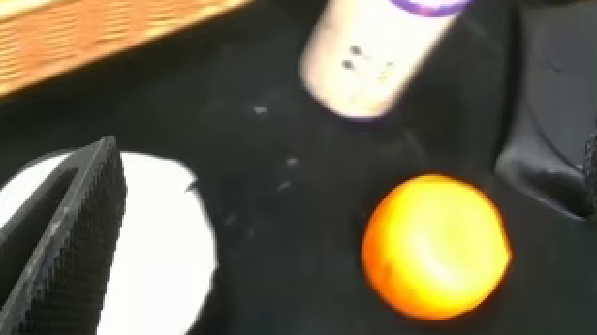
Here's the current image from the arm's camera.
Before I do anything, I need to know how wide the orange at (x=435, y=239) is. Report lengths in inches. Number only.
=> 3.0
